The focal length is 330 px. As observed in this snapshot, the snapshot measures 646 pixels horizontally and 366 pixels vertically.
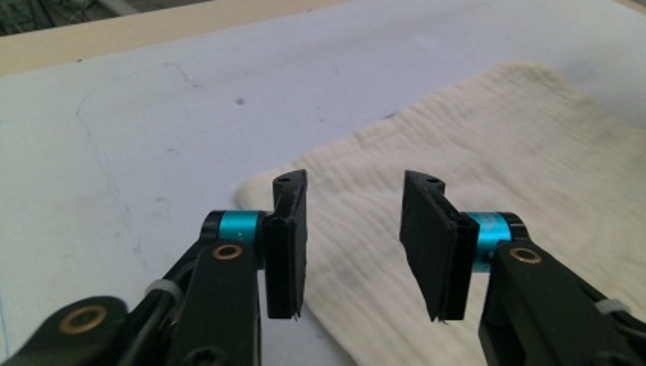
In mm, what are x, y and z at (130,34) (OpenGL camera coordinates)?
(-157, 121, -268)

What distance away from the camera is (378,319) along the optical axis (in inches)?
5.82

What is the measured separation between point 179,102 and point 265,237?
0.182 metres

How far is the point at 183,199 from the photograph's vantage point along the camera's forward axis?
0.176 m

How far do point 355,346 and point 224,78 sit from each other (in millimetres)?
200

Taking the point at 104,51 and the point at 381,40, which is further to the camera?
the point at 381,40

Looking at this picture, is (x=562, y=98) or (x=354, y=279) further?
(x=562, y=98)

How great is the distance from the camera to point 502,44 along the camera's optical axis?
0.333 meters

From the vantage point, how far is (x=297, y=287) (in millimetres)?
80

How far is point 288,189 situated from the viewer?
89 millimetres

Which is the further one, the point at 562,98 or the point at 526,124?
the point at 562,98

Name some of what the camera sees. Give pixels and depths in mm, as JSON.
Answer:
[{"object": "cloth", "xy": [488, 160], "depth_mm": 223}]

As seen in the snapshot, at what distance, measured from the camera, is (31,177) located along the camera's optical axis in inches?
6.80

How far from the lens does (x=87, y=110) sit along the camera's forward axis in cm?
20.8

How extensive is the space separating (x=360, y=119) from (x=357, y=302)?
0.425 ft

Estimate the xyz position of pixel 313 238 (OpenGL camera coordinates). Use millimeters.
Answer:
(-4, -29, -170)

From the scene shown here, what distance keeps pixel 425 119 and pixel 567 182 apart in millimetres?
103

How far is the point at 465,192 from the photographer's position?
0.661 ft
